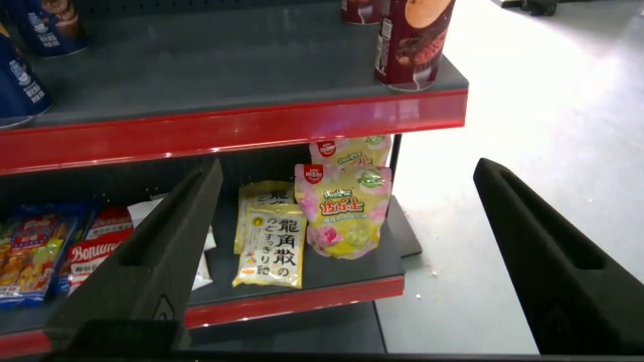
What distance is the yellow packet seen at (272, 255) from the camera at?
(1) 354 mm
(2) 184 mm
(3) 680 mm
(3) 680 mm
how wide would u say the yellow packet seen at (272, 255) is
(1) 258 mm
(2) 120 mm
(2) 120 mm
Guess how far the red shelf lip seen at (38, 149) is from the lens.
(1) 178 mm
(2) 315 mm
(2) 315 mm
